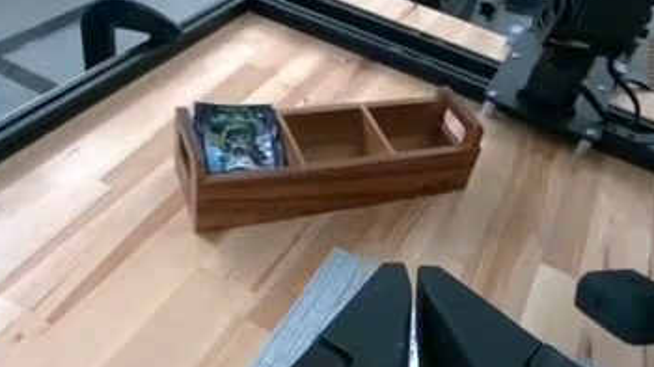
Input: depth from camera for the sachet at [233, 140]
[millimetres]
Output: approximately 462 mm
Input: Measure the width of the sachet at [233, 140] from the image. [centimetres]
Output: approximately 6 cm
